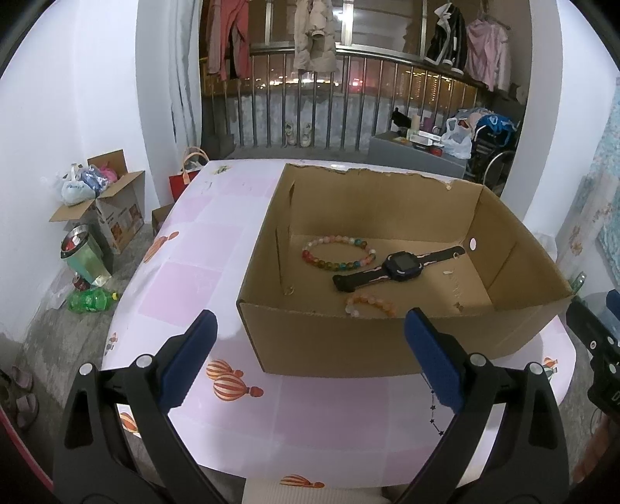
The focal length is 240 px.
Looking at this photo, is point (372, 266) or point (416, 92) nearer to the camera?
point (372, 266)

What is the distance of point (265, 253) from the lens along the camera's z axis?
0.179 metres

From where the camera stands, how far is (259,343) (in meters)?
0.155

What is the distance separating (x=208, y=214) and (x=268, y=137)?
6.874 feet

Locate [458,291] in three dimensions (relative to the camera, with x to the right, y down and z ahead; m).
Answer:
(0.198, 0.059, 0.274)

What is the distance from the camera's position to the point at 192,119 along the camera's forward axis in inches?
43.30

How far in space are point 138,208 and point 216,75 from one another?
107.4cm

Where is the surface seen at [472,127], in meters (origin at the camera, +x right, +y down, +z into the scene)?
(1.142, -0.854, 1.238)

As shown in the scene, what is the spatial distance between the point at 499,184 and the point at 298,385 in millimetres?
1955

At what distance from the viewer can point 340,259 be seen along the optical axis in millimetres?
315

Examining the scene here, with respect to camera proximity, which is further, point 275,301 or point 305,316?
point 275,301

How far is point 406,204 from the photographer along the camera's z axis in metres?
0.314

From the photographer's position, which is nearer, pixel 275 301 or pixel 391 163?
pixel 275 301

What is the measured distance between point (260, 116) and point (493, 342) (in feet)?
8.053

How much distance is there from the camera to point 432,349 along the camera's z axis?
2.95 inches

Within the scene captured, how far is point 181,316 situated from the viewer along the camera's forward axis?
0.236 m

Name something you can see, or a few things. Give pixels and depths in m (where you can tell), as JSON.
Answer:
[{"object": "table", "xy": [217, 240], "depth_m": 0.344}, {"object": "open cardboard box", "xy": [388, 341], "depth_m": 0.146}, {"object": "orange bead bracelet", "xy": [372, 301]}, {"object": "bin", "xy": [83, 252]}, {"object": "green bottle", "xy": [91, 301]}, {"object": "dark watch", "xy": [399, 268], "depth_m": 0.287}]

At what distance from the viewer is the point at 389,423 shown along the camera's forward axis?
0.517 ft
